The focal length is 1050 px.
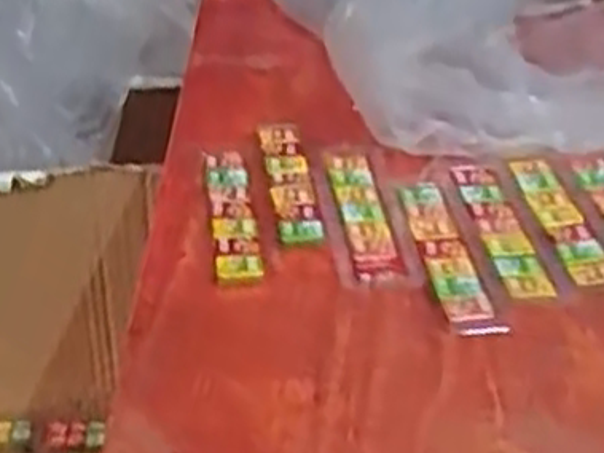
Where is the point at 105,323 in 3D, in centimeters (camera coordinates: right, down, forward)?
(-16.2, 8.0, 85.8)

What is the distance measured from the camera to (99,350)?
86.9 centimetres

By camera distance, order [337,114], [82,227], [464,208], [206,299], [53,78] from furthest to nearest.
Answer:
[53,78], [82,227], [337,114], [464,208], [206,299]

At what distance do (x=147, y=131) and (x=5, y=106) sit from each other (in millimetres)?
173

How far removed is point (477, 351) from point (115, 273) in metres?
0.372

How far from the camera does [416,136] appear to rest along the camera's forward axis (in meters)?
0.688

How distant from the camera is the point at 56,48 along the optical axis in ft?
3.636

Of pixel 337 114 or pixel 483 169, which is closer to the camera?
pixel 483 169

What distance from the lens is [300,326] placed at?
54.2 centimetres

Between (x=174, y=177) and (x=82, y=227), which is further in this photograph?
(x=82, y=227)

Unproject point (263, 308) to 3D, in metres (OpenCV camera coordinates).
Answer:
(-0.020, 0.044, 0.558)

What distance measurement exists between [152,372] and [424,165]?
0.771ft

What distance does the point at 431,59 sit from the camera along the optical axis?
70.9 cm

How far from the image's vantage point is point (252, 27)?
848mm

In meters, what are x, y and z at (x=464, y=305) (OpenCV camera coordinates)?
(0.085, 0.041, 0.560)

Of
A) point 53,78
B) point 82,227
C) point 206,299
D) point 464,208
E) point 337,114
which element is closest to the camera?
point 206,299

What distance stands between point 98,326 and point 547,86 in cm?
41.4

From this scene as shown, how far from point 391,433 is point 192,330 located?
0.116 m

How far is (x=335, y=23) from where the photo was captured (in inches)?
28.96

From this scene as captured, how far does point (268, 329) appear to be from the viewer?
541 mm

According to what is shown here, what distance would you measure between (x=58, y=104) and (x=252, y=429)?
0.675 m

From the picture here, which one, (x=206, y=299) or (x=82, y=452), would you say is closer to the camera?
(x=206, y=299)

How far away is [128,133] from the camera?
1.171 m
